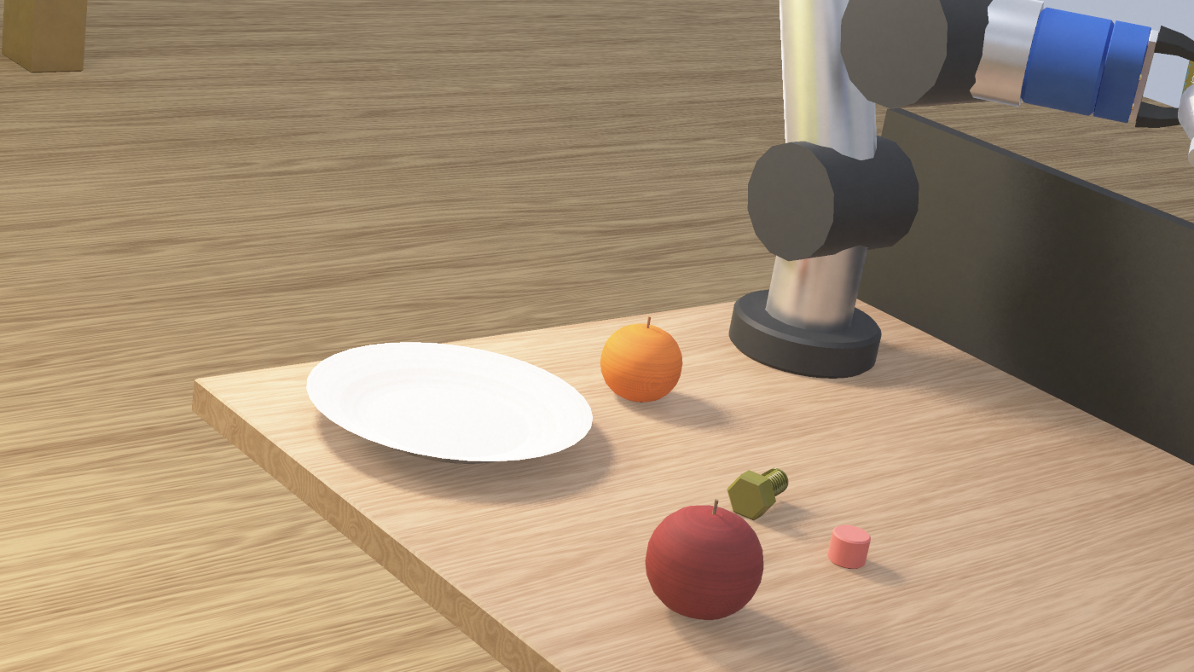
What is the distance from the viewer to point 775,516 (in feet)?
4.80

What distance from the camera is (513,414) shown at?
1556 mm

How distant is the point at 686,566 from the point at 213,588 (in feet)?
4.43

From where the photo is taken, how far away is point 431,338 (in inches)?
133.80

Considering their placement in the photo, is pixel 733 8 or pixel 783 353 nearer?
pixel 783 353

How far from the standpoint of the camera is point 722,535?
1.27m

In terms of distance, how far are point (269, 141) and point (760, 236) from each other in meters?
2.76

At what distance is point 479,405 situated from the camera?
1562mm

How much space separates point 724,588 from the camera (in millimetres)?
1260

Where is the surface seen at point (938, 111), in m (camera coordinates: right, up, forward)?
(0.997, 0.656, 5.683)

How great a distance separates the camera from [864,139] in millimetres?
1719

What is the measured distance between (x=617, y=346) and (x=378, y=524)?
32.6 centimetres

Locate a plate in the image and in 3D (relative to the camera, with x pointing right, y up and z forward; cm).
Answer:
(449, 402), at (-11.8, -5.4, 155.7)

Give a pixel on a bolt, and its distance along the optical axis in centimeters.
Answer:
[756,492], 144.2 centimeters

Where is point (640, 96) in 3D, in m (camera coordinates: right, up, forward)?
(0.119, 0.649, 5.280)

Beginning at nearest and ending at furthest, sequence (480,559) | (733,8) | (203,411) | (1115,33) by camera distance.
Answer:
(480,559) < (1115,33) < (203,411) < (733,8)

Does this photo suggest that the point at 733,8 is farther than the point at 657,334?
Yes

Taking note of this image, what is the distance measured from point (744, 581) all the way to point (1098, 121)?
491.0 cm

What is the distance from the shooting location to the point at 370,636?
2432 millimetres
